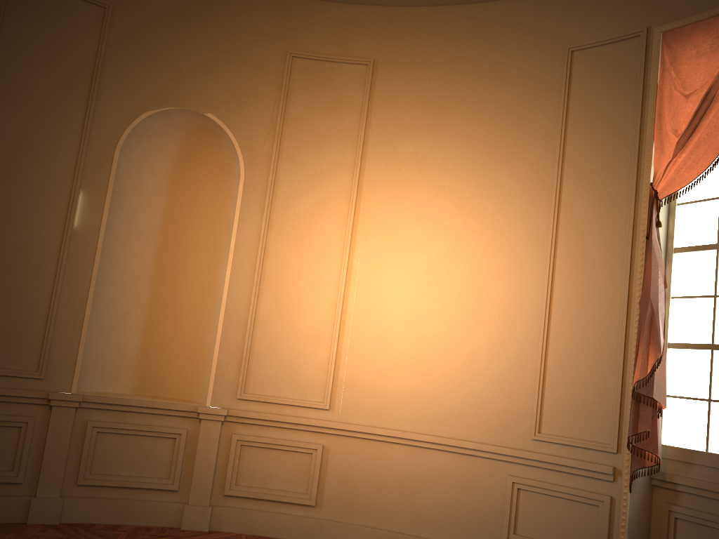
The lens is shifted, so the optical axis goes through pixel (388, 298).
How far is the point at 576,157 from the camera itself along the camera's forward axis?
435 centimetres

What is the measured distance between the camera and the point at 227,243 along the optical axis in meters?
5.00

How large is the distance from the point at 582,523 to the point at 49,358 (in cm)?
376

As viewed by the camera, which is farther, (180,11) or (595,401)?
(180,11)

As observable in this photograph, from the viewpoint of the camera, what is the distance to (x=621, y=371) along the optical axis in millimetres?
3887

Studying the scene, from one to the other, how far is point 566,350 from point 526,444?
27.2 inches

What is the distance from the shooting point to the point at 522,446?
166 inches

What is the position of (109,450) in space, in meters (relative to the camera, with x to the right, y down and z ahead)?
(-2.01, 1.10, 4.49)

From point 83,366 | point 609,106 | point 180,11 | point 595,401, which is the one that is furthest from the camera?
point 180,11

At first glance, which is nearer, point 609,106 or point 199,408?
point 609,106

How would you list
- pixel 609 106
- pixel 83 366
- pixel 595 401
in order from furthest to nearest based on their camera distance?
pixel 83 366
pixel 609 106
pixel 595 401

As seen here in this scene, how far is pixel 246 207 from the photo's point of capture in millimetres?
4887

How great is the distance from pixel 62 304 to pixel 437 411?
9.13 feet

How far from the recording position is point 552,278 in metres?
4.30

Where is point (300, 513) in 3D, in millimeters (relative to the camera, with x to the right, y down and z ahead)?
(-649, 1599, 4627)

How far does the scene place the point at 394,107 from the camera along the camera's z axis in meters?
4.97

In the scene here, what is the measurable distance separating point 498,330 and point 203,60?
10.2ft

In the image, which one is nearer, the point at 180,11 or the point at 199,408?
the point at 199,408

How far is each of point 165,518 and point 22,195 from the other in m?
2.51

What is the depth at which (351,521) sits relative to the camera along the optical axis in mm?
4566

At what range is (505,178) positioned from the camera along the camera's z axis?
460 centimetres

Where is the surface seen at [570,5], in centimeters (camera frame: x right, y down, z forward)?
(134, -215, 457)

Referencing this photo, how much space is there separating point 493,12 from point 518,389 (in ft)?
9.57
